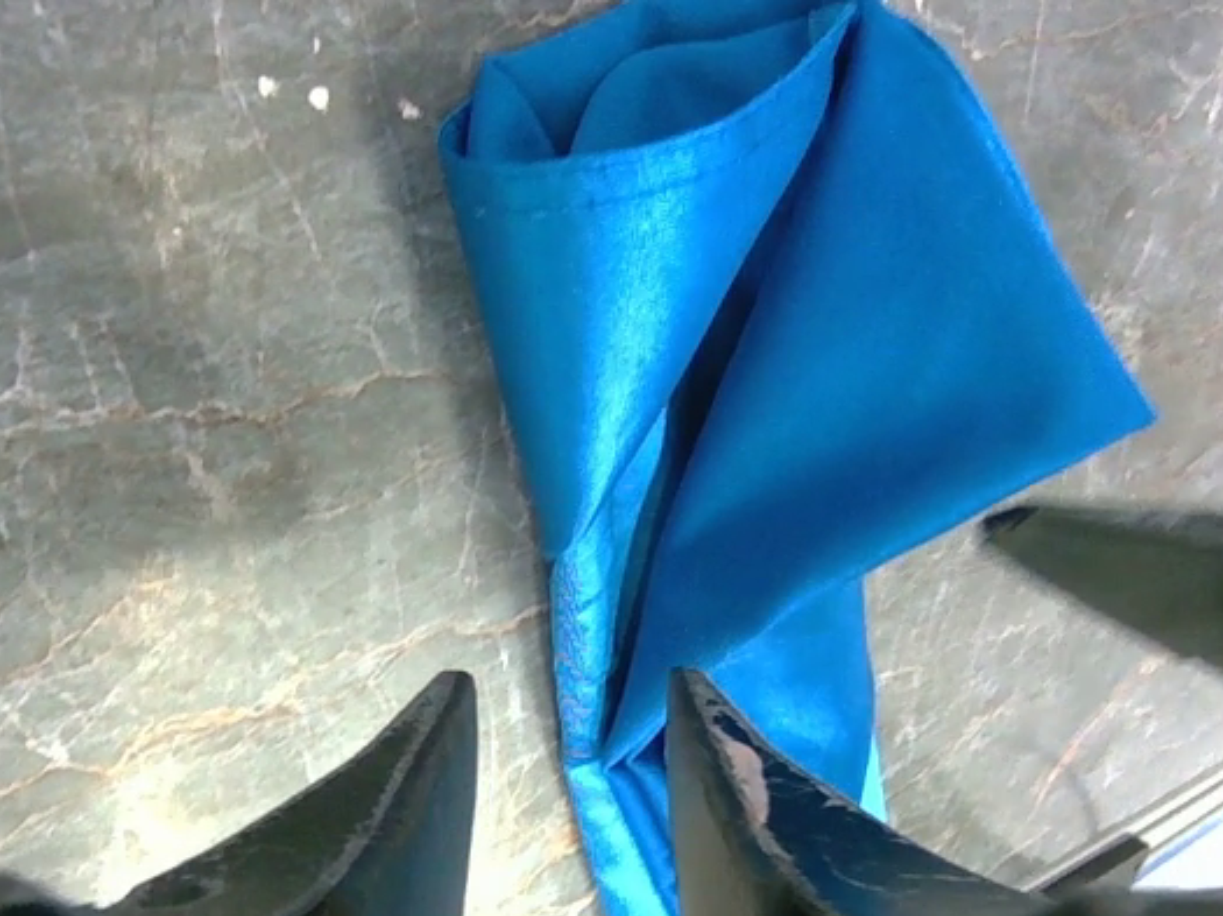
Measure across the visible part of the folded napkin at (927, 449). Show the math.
Real span ≈ 9.5 cm
Endpoints: (539, 527), (1147, 405)
Apparent span = √((1147 − 539)² + (527 − 405)²) = 620 px
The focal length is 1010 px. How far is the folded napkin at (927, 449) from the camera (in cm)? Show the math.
Depth = focal length × real span ÷ apparent span = 1010 × 9.5 ÷ 620 = 15.5 cm
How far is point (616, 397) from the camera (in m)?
0.15
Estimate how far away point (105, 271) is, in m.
0.13
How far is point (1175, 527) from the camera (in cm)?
16.3
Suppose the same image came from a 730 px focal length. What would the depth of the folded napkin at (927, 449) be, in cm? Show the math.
Depth = focal length × real span ÷ apparent span = 730 × 9.5 ÷ 620 = 11.2 cm
